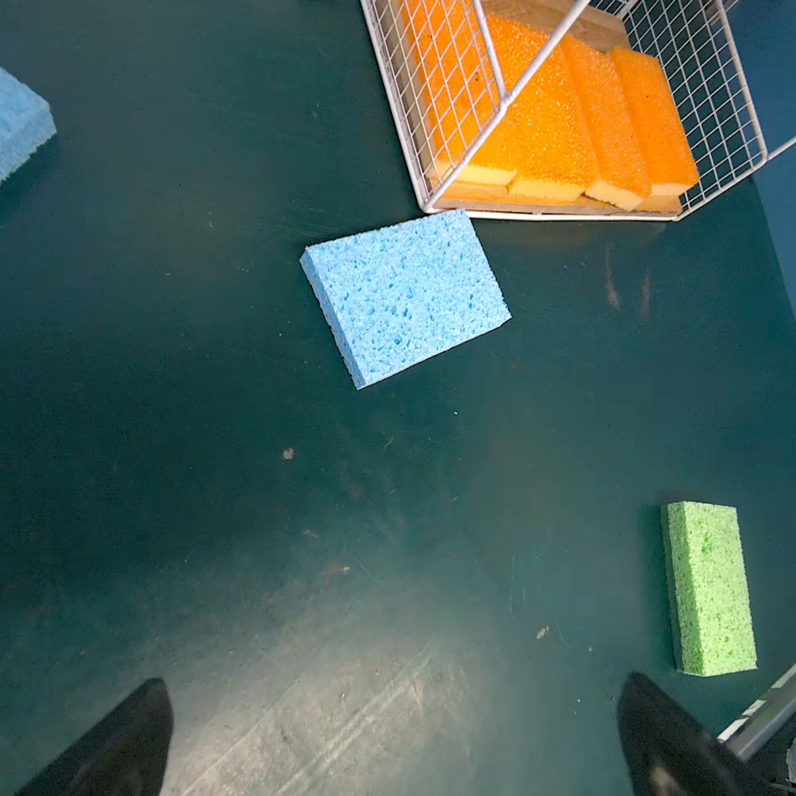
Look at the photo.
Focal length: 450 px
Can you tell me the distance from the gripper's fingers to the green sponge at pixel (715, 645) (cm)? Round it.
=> 33 cm
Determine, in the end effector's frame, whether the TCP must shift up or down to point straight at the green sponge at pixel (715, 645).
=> Down
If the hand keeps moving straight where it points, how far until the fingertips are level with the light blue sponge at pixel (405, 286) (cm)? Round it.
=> 20 cm
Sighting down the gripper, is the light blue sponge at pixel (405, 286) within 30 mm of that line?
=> No
